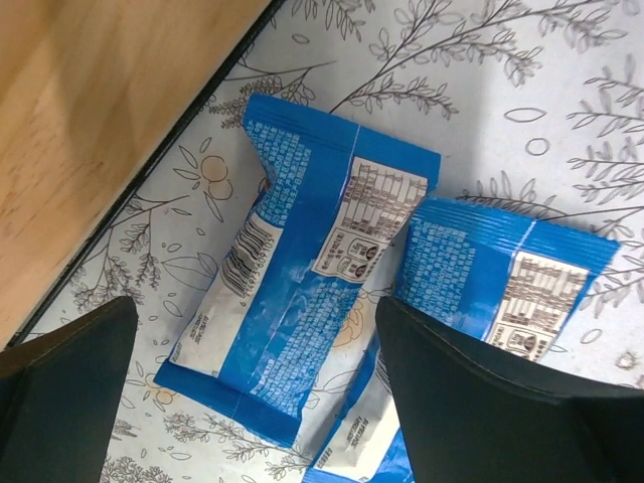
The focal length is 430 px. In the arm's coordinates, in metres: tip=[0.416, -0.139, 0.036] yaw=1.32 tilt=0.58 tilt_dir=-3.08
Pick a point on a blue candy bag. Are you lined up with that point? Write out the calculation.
Blue candy bag: at (352, 178)
Spot straight below the gripper: (258, 299)
Gap right in the picture ≈ 0.029 m
Gap up in the picture ≈ 0.043 m
Picture right, in the arm's axes = (cos(yaw), sin(yaw)) = (cos(1.32), sin(1.32)) = (0.248, 0.969)
Picture up, in the arm's axes = (-sin(yaw), cos(yaw)) = (-0.969, 0.248)
Move = gap right · picture right + gap up · picture up = 0.029 · (0.248, 0.969) + 0.043 · (-0.969, 0.248) = (-0.034, 0.039) m
Target = tip + move = (0.416, -0.139) + (-0.034, 0.039) = (0.382, -0.100) m
Length of the move = √((-0.034)² + 0.039²) = 0.052 m
Lined up (within 0.02 m)? 0.052 ≥ 0.02, so no
